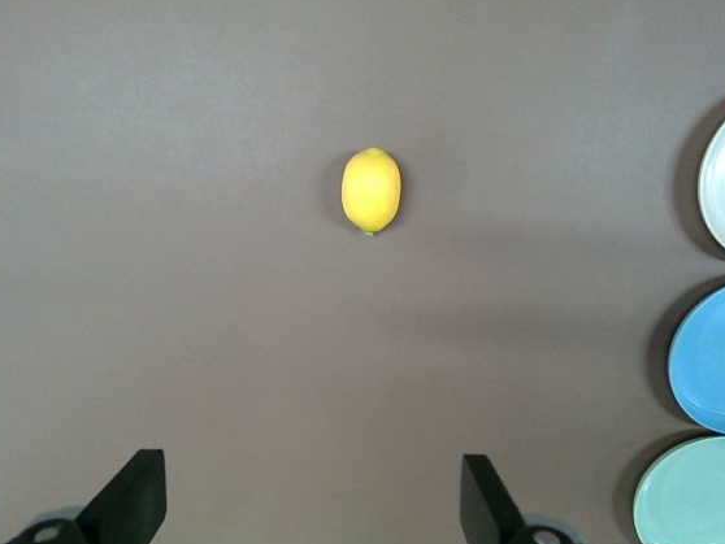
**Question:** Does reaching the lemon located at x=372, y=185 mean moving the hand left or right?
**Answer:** Right

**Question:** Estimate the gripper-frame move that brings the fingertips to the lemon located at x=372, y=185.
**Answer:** 37 millimeters to the right; 137 millimeters up; 363 millimeters forward

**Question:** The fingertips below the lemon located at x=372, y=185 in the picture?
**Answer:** Yes

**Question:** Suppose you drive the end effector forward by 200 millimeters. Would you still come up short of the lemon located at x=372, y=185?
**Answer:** Yes

